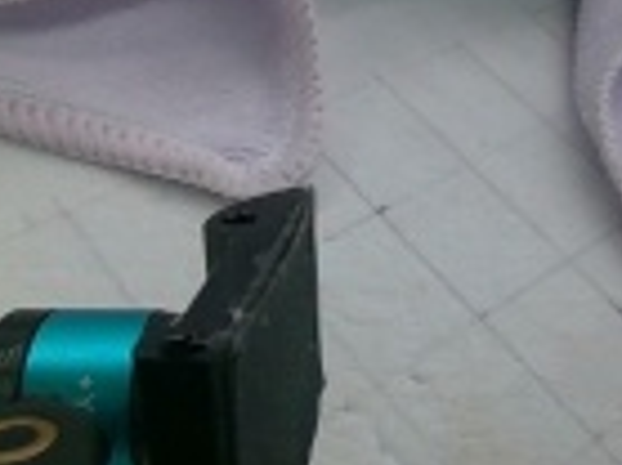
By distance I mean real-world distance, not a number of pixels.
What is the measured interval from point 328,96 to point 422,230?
32mm

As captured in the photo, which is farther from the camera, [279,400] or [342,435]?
[342,435]

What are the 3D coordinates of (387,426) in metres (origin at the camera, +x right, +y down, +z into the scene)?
(0.010, 0.026, 0.128)

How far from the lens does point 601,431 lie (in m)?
0.13

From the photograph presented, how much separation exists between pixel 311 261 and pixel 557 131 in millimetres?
88

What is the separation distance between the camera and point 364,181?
156 mm

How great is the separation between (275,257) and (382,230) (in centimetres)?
6.4

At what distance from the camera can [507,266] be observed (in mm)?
148

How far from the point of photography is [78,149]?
0.499 feet

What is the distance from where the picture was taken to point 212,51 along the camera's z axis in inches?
6.68

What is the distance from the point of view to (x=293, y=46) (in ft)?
0.54

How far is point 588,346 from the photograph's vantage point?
140 mm

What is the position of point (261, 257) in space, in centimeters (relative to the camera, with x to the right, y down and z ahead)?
(-0.4, 0.2, 8.6)

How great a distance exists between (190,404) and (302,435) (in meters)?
0.02

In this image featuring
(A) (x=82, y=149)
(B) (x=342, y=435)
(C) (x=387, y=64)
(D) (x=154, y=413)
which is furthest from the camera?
(C) (x=387, y=64)

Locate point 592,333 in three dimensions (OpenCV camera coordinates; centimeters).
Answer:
(4.2, 1.5, 14.1)

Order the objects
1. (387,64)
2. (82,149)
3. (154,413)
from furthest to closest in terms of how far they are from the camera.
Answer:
(387,64)
(82,149)
(154,413)

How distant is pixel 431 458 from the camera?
0.413ft

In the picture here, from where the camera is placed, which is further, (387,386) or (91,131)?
(91,131)

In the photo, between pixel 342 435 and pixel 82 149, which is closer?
pixel 342 435

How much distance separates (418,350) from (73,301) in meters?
0.05

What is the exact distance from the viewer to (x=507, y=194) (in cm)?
15.7

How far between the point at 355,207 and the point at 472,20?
0.184ft
